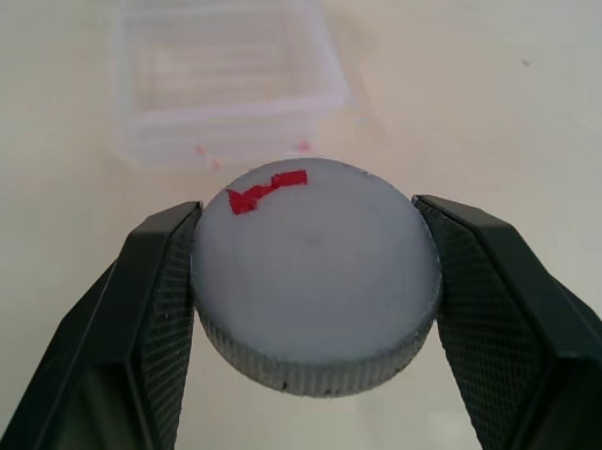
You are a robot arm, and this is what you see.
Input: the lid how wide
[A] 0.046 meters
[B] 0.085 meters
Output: A
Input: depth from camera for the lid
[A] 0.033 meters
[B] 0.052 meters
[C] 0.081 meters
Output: C
